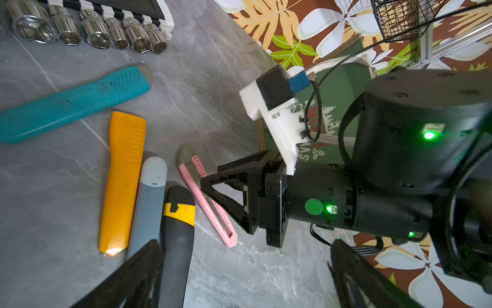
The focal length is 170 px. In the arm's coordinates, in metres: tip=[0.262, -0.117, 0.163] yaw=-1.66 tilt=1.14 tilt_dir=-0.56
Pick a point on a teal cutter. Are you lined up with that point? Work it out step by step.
Teal cutter: pixel (43, 114)
Where the gripper would land if it went straight down: (147, 248)
Offset right in the image ≈ -0.117 m
Offset up in the image ≈ 0.100 m
Image right, in the arm's axes = (cos(yaw), sin(yaw)) = (cos(-1.66), sin(-1.66)) = (-0.089, -0.996)
Image up, in the arm's axes = (-sin(yaw), cos(yaw)) = (0.996, -0.089)
Move = offset right × image right + offset up × image up = -0.117 × (-0.089, -0.996) + 0.100 × (0.996, -0.089) = (0.110, 0.108) m
Goal = tip + move = (0.262, -0.117) + (0.110, 0.108) = (0.372, -0.009) m
Length of the move = √(0.110² + 0.108²) = 0.154 m
Lined up (within 0.02 m)? 0.154 ≥ 0.02, so no
